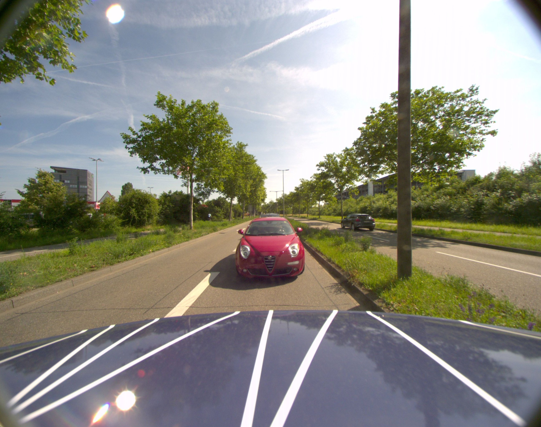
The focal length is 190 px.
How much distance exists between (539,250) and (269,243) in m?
10.8

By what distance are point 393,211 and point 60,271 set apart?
130 feet

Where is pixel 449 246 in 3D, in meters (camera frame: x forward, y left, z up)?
(9.42, -8.82, -1.54)

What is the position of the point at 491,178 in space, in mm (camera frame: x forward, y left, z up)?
(25379, -29321, 4892)

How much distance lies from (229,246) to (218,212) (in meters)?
42.0

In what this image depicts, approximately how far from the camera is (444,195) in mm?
28165

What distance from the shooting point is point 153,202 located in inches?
748

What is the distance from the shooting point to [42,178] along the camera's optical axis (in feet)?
59.1

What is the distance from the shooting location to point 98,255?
7131 mm

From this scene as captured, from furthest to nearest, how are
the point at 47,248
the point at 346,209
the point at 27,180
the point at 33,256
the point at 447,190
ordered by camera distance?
the point at 346,209 → the point at 447,190 → the point at 27,180 → the point at 47,248 → the point at 33,256

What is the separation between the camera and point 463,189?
27.3 metres

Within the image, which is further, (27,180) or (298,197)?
(298,197)

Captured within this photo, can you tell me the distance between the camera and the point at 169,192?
93.7 feet

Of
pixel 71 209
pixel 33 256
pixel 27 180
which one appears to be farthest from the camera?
pixel 27 180

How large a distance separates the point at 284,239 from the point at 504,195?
27.7 m

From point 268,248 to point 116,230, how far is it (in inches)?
711

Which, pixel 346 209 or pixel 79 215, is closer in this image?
pixel 79 215

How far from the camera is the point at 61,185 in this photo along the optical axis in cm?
1885

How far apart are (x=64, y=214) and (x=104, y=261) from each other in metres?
11.2

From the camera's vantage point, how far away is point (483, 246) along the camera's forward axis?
28.2 ft

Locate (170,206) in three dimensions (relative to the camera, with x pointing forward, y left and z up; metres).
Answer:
(24.16, 12.90, 1.11)

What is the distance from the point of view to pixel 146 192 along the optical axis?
19.0 m

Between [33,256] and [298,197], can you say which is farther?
[298,197]
